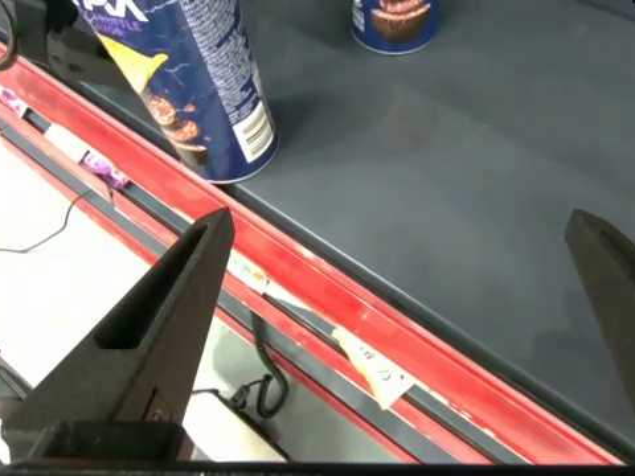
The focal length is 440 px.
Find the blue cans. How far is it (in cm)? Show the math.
Location: (208, 79)
Endpoints: (143, 101), (245, 30)
Span in the image = √((245 − 143)² + (101 − 30)²) = 124 px
Physical span ≈ 6.0 cm
Depth = focal length × physical span / span in the image = 440 × 6.0 / 124 = 21.3 cm
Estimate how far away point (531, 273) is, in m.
0.237
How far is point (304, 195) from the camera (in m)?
0.264
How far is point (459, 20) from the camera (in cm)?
33.2
